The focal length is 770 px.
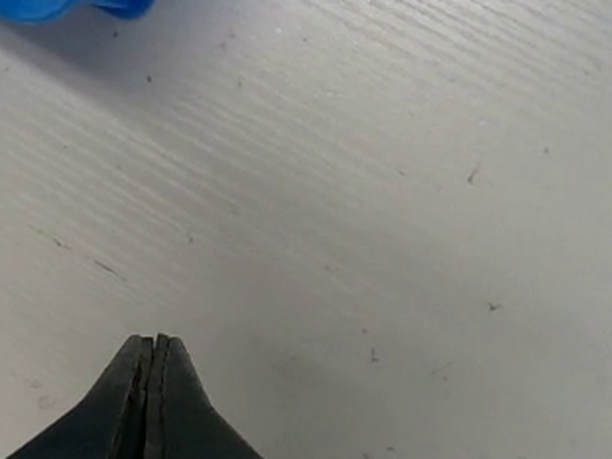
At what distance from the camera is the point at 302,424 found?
0.258m

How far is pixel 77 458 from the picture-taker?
0.084 metres

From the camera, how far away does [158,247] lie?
0.247m

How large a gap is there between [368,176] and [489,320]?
0.058 metres

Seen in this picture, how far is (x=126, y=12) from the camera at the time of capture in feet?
0.759

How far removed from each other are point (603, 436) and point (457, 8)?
13.9cm

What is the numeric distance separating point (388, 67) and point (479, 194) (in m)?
0.046

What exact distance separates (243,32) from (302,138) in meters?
0.036

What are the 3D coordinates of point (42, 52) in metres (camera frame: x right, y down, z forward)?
(-0.083, -0.056, 0.235)

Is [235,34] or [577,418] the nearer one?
[235,34]

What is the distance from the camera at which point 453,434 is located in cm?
25.7

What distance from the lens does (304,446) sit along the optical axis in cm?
26.0

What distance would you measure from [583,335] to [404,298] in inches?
2.15

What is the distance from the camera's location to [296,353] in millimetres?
253

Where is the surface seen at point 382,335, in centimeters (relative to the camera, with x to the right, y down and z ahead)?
(2.4, 3.4, 25.0)

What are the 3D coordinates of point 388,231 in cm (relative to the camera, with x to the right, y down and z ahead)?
(2.5, 0.1, 24.3)

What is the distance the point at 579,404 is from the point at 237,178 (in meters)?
0.128

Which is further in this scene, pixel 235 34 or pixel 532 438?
pixel 532 438

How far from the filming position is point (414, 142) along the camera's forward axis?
23.8cm

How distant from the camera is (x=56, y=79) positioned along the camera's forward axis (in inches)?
9.33
